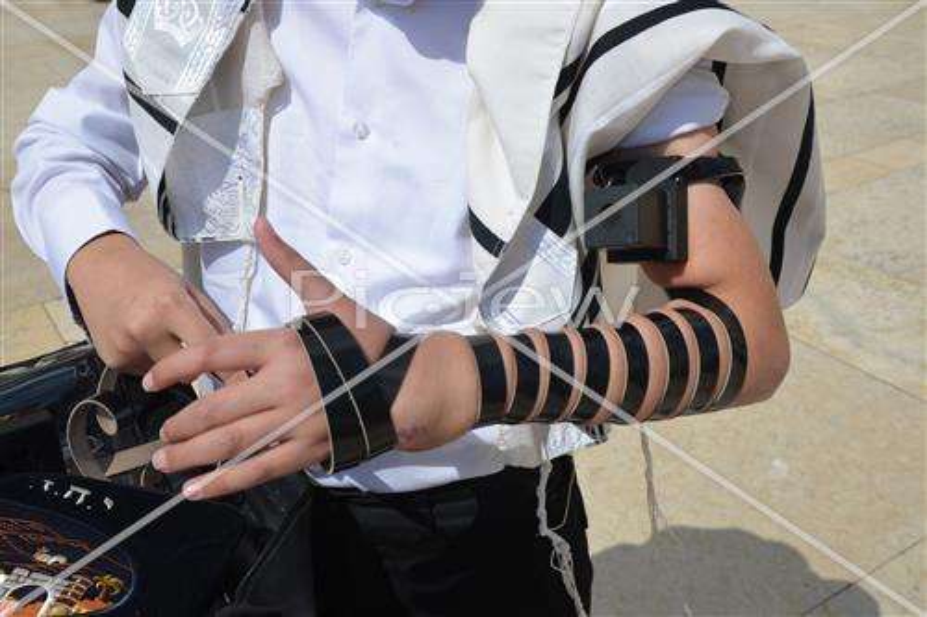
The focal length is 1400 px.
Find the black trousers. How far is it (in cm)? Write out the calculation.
Pixel: (449, 547)
Endpoints: (316, 558), (583, 540)
Apparent size = sqrt((583 - 316)^2 + (558 - 540)^2) = 268 px
True size ≈ 21.0 cm
Distance from the camera = focal length * true size / apparent size = 1400 * 21.0 / 268 = 109.7 cm
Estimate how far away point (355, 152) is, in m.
0.98
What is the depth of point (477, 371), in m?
0.84
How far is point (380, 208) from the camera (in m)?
0.98
